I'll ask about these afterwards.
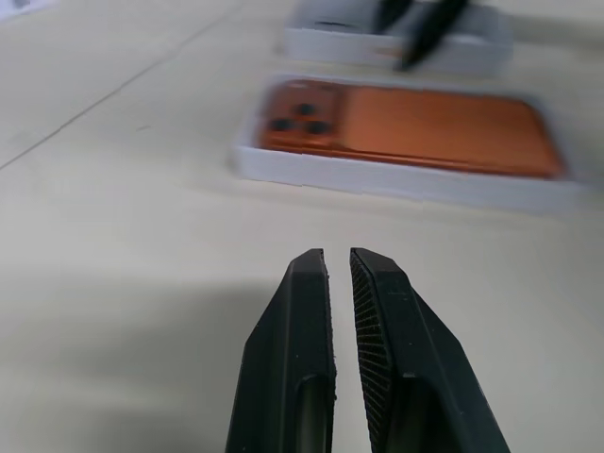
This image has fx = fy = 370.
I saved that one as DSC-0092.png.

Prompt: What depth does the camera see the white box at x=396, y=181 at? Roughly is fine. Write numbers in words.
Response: One hundred eighty-eight millimetres

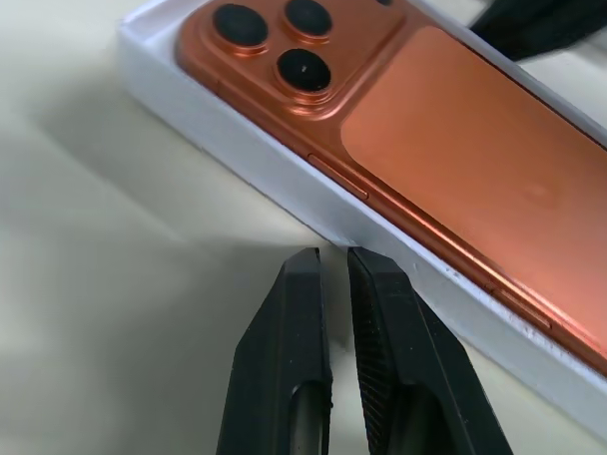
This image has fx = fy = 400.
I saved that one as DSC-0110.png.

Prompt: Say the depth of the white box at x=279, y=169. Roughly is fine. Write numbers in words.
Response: Ninety-five millimetres

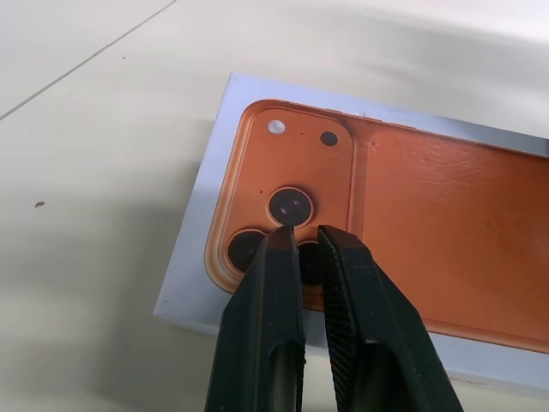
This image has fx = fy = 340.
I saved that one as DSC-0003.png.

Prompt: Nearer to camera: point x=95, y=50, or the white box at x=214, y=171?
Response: The white box at x=214, y=171

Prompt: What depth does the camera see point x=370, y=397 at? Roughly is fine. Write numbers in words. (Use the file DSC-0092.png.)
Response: Seventy-one millimetres

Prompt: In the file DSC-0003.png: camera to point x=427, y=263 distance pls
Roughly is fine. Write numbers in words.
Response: One hundred five millimetres

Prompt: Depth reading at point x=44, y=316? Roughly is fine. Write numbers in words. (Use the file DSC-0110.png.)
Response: Seventy-nine millimetres

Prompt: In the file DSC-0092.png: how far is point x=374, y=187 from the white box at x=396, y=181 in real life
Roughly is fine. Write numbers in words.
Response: Twelve millimetres

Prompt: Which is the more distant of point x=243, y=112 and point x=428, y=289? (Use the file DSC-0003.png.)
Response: Point x=243, y=112

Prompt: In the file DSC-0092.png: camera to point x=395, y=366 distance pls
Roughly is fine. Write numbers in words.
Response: Fifty-nine millimetres

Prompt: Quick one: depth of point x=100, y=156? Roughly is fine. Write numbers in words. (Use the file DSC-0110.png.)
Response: Ninety-seven millimetres

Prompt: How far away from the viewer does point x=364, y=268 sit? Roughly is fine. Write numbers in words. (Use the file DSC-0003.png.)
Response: Seventy-two millimetres

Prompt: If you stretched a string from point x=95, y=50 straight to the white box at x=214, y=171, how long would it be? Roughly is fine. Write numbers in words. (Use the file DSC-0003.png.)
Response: One hundred fifty-one millimetres

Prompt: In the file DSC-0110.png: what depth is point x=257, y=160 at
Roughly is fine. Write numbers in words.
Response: Ninety-six millimetres

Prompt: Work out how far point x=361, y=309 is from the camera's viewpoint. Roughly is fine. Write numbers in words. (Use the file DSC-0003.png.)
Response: Sixty-three millimetres

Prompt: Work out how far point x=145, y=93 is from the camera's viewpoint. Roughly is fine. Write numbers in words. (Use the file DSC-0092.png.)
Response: Two hundred sixty-one millimetres

